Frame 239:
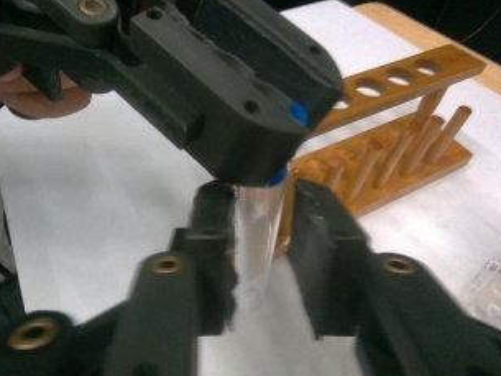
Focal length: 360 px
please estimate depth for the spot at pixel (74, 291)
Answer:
roughly 0.23 metres
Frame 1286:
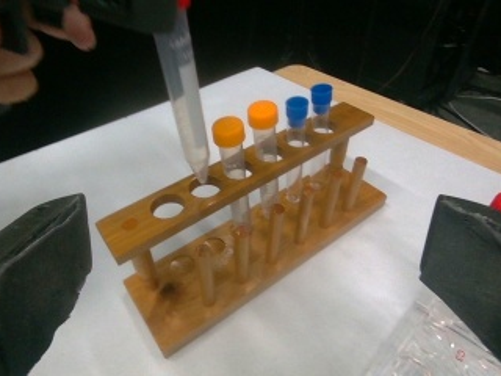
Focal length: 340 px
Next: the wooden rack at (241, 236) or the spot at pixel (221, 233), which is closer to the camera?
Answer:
the wooden rack at (241, 236)
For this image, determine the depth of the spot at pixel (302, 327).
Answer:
roughly 0.25 metres
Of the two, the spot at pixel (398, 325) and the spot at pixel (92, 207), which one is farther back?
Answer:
the spot at pixel (92, 207)
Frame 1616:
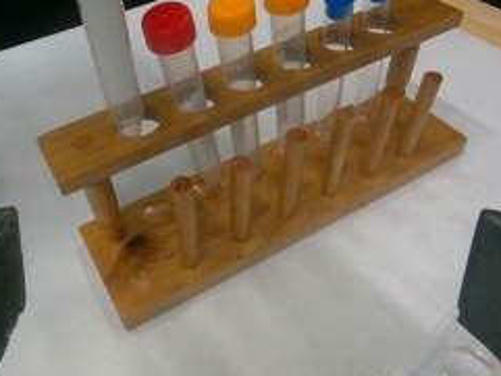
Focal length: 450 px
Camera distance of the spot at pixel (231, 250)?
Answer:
roughly 0.24 metres
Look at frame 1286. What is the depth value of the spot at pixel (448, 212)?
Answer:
roughly 0.08 metres
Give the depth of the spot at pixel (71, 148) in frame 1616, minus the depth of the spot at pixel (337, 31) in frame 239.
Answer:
-0.30 metres
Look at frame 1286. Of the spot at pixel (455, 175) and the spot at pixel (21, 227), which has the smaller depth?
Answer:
the spot at pixel (21, 227)
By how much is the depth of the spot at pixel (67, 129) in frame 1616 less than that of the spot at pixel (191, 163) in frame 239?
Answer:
0.12 metres
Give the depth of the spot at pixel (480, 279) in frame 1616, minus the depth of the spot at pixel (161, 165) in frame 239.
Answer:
-0.23 metres
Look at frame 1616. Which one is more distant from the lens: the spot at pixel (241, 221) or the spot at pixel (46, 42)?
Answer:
the spot at pixel (46, 42)
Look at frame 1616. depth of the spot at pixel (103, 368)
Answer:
roughly 0.21 metres
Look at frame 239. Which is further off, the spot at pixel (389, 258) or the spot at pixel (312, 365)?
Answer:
the spot at pixel (312, 365)
